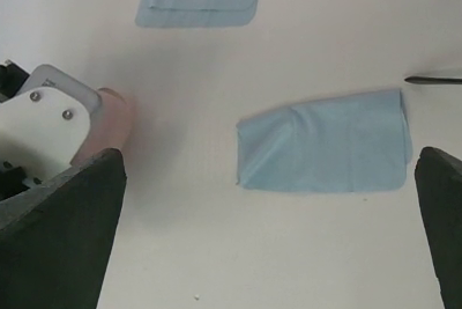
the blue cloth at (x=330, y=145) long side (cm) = 13.6
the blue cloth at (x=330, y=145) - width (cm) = 7.0
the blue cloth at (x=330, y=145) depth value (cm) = 37.3
